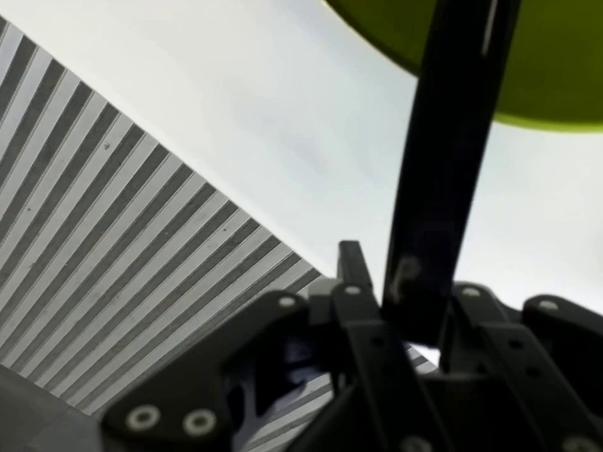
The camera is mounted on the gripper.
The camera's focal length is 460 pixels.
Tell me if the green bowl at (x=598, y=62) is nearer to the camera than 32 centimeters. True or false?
True
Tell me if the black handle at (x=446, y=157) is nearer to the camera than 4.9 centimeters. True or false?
False
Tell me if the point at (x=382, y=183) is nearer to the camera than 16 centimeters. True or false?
False
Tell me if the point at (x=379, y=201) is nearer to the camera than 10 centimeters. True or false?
False
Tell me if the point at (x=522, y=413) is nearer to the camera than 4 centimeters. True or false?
False
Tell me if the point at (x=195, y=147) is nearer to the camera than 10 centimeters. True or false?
False
